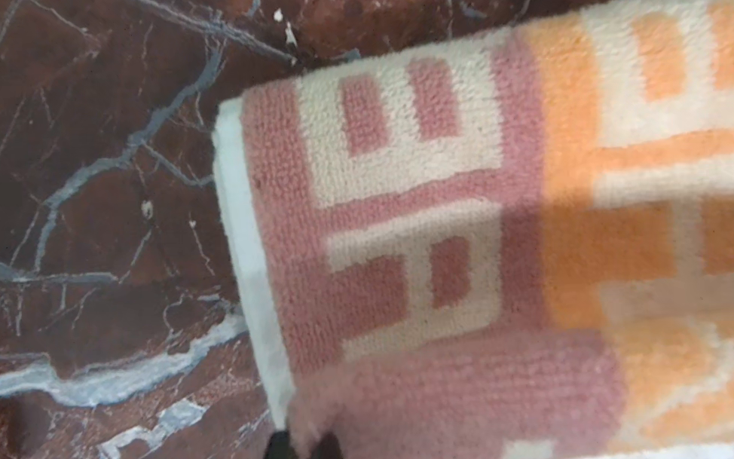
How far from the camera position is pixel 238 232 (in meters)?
0.11

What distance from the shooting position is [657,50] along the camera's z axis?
4.40 inches

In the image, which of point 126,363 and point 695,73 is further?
point 126,363

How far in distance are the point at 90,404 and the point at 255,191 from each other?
0.09 m

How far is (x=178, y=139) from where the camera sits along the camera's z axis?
13.1 centimetres

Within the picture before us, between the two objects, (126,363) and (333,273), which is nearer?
(333,273)

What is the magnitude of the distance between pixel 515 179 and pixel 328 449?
67 mm

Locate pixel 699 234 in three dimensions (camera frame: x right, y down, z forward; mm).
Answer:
(76, 0, 129)

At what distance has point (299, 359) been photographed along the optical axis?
126mm

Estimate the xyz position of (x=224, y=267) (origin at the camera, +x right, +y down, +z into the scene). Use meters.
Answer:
(-0.040, 0.010, 0.140)

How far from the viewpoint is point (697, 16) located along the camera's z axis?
112 mm

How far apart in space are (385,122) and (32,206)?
102mm

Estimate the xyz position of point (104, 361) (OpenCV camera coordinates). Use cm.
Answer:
(-7.7, 3.6, 14.5)

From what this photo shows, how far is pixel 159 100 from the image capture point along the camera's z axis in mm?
129

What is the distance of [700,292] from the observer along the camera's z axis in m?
0.13

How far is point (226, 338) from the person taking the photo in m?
0.14

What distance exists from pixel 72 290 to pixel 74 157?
0.04 meters

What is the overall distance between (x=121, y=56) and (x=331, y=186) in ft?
0.22

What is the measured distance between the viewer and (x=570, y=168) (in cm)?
11.9

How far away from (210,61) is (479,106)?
6.9 centimetres
